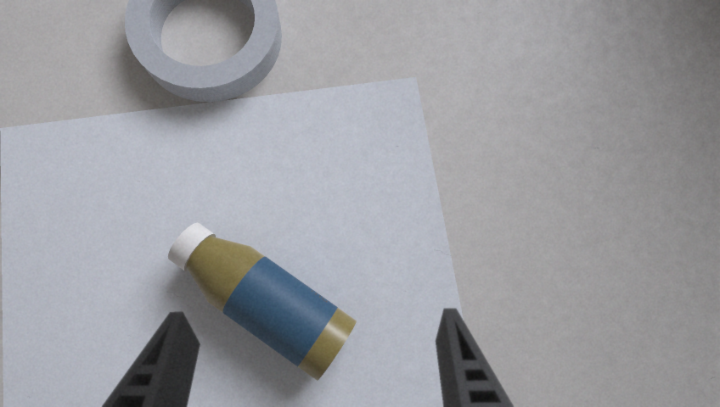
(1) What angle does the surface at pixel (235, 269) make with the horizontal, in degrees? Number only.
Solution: 16
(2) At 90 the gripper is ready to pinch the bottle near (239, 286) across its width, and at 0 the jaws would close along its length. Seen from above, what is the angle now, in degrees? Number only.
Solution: 35
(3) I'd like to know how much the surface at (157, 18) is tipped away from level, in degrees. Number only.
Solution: 90
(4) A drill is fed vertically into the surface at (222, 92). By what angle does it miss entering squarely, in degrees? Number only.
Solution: 90
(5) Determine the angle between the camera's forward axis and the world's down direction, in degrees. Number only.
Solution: 12
